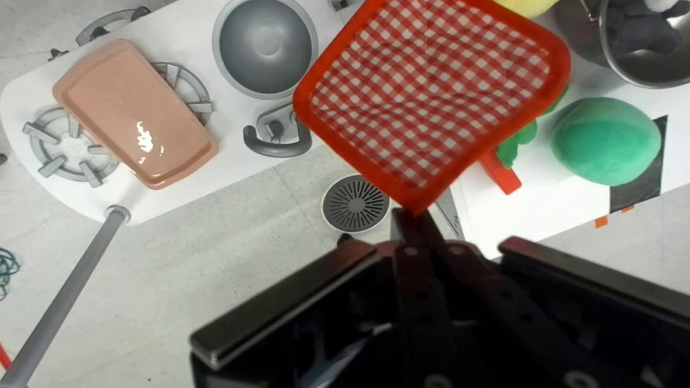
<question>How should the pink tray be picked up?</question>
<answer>Grip it by the rim and keep it level.</answer>
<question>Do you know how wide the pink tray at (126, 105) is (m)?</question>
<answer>0.147 meters</answer>
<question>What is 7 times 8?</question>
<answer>Seven times eight is 56.</answer>
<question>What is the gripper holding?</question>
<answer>The gripper appears to be holding a red-rimmed item with a red and white checkered surface by one corner.</answer>
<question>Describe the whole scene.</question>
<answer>A gripper is over a pale floor, with a white toy kitchen surface beyond it that has grey burners, a grey sink and a faucet. A pinkish tray rests on the burners, and a red and white checkered item is at the gripper's tip. On the right are a rounded green object and a metal pot with dark things inside.</answer>
